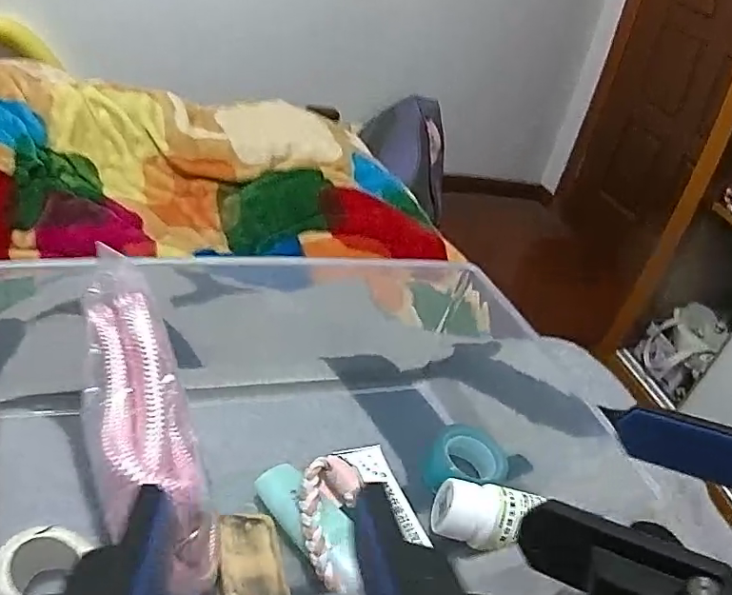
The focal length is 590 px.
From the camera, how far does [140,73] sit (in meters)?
1.515

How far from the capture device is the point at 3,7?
1.185 metres

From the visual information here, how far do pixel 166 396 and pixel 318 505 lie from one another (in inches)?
3.18

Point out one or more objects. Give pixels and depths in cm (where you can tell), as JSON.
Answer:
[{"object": "white pill bottle", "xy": [484, 512], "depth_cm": 23.0}, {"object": "bag", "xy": [142, 396], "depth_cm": 17.3}, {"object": "brown tag", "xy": [253, 572], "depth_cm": 19.1}, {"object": "teal tape roll", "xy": [465, 458], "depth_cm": 28.2}, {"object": "white tape roll", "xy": [32, 563], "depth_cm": 15.6}, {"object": "braided cord", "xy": [313, 515]}]

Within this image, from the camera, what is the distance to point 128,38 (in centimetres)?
143.1

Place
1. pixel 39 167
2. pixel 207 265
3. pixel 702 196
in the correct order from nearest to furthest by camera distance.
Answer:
pixel 207 265, pixel 39 167, pixel 702 196

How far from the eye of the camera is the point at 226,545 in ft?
0.641

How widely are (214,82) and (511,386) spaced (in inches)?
63.60

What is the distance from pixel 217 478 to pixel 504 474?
136 millimetres

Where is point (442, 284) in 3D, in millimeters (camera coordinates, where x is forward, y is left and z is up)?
(303, -40, 7)

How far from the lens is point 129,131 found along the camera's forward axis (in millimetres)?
738

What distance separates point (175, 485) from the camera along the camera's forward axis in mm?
152

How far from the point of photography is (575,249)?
2322mm

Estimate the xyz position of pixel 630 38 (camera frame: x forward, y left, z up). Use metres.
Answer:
(2.069, -1.122, 1.068)

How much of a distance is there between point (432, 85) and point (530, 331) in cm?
192.0

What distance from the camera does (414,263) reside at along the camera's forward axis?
0.290 meters

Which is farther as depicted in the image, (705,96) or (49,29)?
(705,96)

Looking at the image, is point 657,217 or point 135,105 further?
point 657,217
